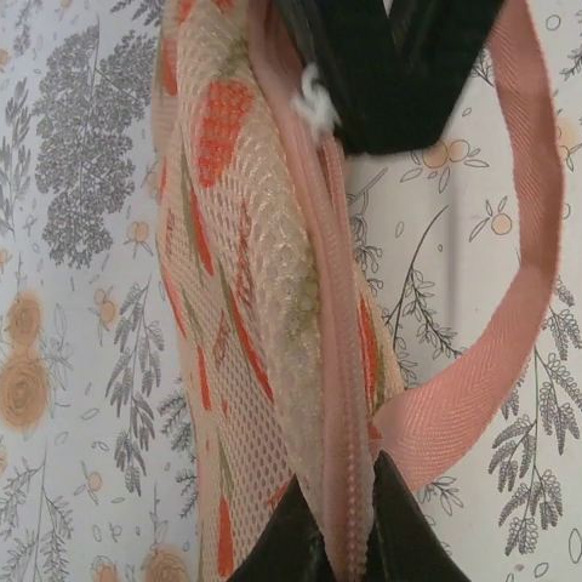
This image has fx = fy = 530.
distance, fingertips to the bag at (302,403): 27 millimeters
